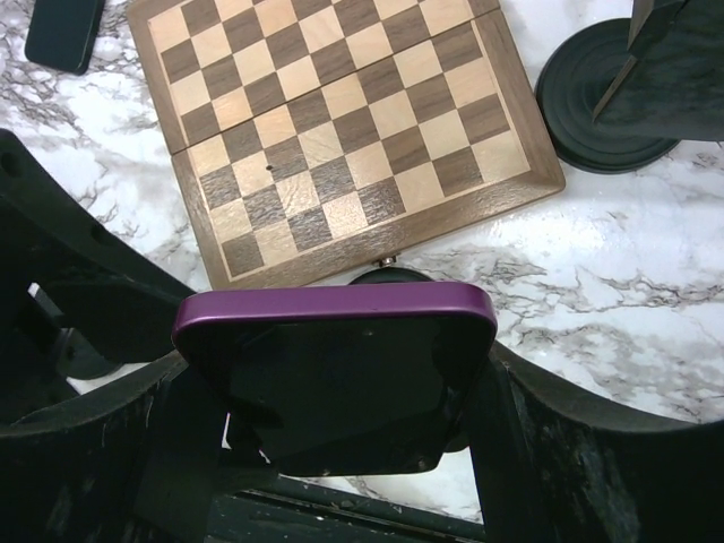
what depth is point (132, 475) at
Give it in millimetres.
82 mm
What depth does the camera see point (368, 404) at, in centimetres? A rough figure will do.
12 cm
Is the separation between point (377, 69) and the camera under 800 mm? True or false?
true
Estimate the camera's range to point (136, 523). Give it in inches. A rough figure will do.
3 in
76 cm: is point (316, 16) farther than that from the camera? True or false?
false
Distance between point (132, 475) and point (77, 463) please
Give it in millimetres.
18 mm
